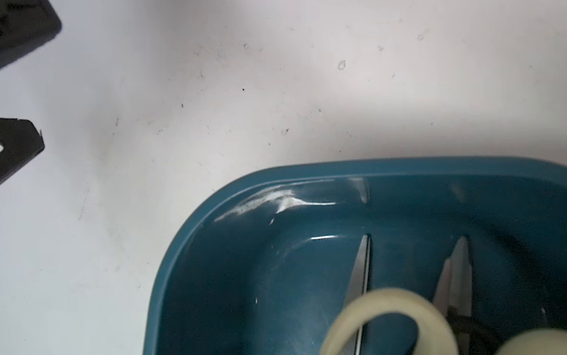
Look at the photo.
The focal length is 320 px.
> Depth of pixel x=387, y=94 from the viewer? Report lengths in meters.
It's roughly 0.169 meters from the lens.
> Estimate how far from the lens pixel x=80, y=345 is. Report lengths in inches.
Its depth is about 7.7 inches.
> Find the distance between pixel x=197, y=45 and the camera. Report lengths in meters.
About 0.216 meters.
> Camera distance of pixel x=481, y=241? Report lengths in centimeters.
Estimated at 13.6 centimeters.
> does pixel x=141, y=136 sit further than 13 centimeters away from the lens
yes
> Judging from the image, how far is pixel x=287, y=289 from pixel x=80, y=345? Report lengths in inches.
5.2 inches or so.
